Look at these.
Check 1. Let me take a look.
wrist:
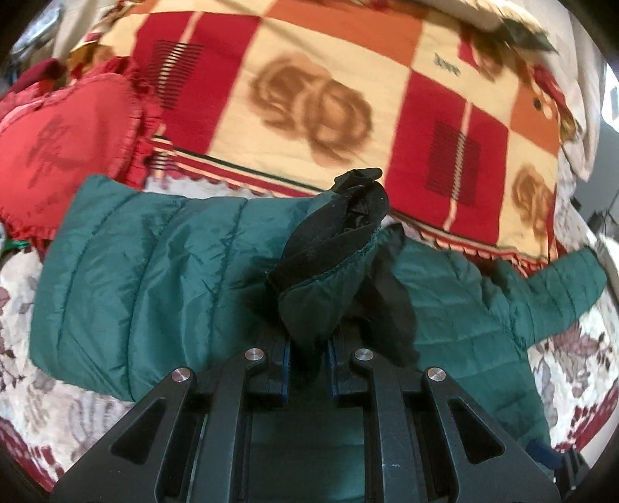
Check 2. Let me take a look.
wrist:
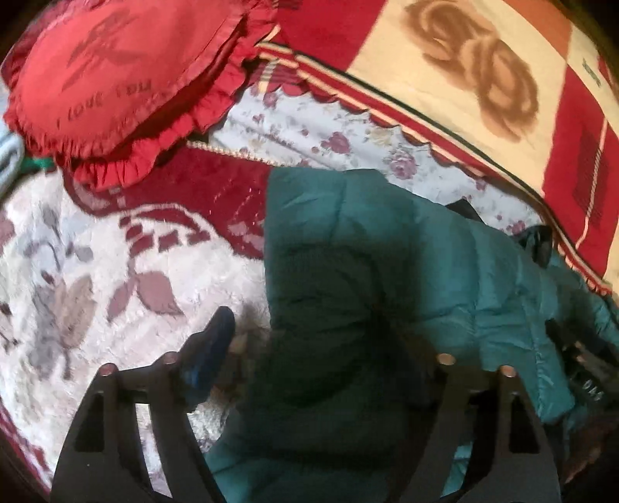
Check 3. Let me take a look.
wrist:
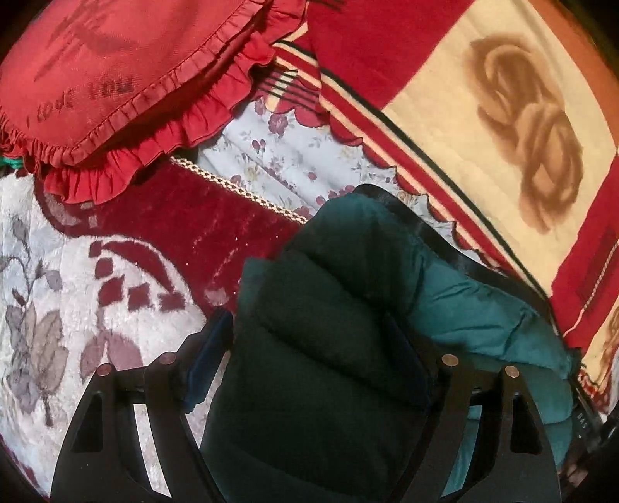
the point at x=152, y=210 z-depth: 18.8 cm
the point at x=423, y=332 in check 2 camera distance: 9.8 cm
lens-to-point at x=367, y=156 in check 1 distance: 32.9 cm
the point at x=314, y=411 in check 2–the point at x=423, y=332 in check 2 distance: 6.0 cm
